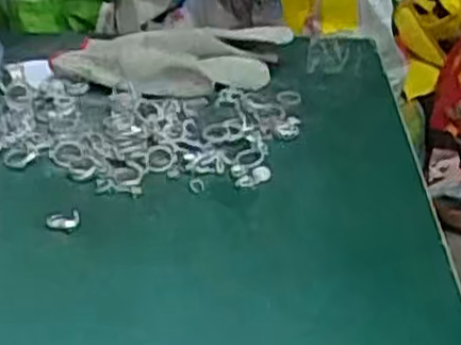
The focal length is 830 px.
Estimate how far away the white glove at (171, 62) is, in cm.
70.8
